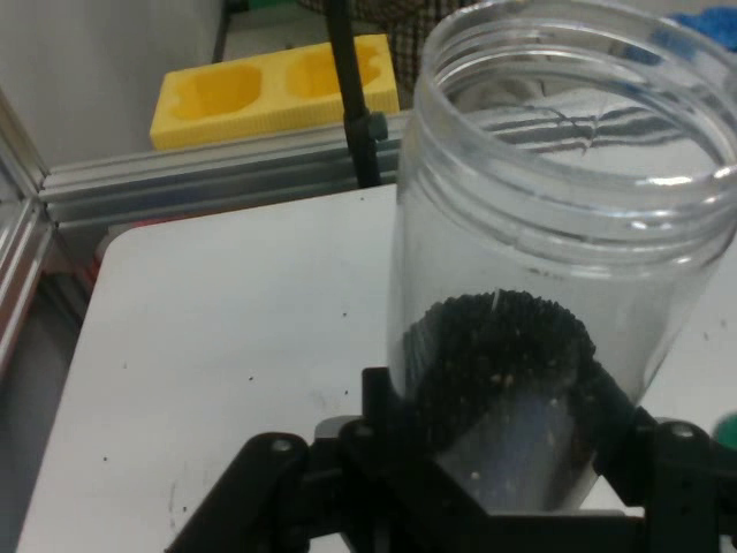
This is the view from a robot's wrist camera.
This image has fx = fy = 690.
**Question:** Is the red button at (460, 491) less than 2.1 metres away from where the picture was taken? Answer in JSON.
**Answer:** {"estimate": null}

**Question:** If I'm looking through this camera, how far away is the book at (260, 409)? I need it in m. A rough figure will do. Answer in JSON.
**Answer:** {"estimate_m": null}

**Question:** is there a yellow tray here
Answer in JSON.
**Answer:** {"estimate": true}

